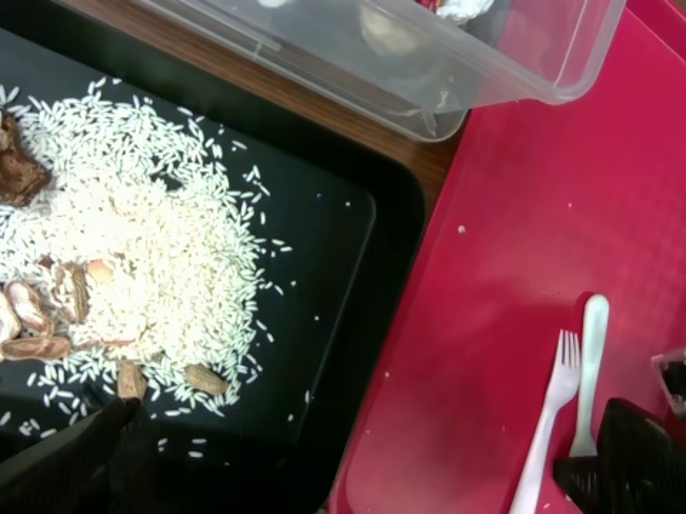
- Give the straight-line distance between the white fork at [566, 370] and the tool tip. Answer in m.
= 0.272
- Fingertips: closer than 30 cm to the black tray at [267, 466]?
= Yes
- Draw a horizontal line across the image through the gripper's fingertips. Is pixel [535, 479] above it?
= No
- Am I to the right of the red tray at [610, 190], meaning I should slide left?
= No
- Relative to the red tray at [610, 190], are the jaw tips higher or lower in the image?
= Lower
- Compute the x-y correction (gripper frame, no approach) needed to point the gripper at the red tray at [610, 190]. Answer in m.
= right by 0.167; down by 0.030
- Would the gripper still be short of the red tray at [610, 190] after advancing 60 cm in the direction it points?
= No
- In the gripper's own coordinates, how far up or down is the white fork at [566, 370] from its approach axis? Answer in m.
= down by 0.143
